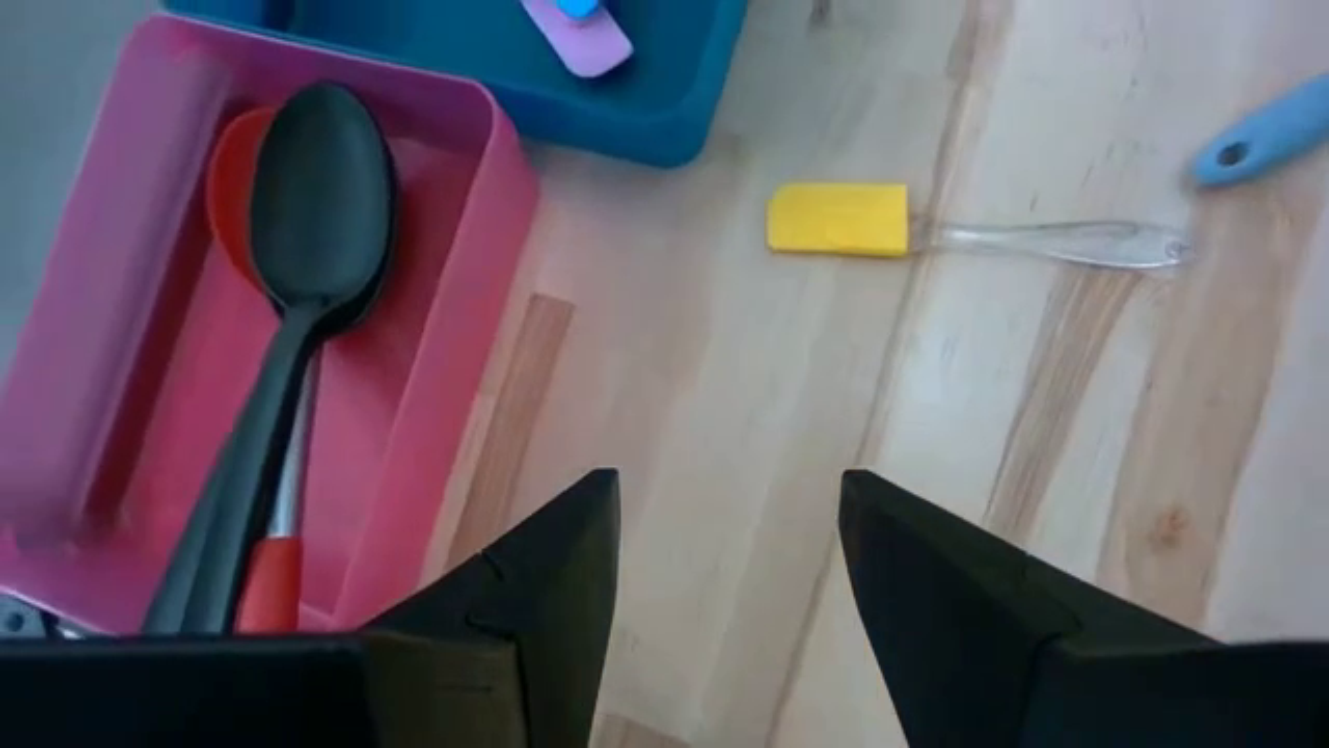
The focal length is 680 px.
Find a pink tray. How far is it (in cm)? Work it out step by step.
Location: (150, 323)
Opposite edges: (43, 280), (467, 413)
Size in pixels = √((467 - 43)² + (413 - 280)²) = 444 px
Actual size ≈ 19.9 cm
Depth = focal length × actual size / size in pixels = 680 × 19.9 / 444 = 30.5 cm
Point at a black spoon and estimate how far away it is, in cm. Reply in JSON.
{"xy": [324, 183], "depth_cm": 30.2}
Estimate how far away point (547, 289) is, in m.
0.319
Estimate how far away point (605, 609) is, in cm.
9.2
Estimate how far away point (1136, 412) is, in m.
0.270
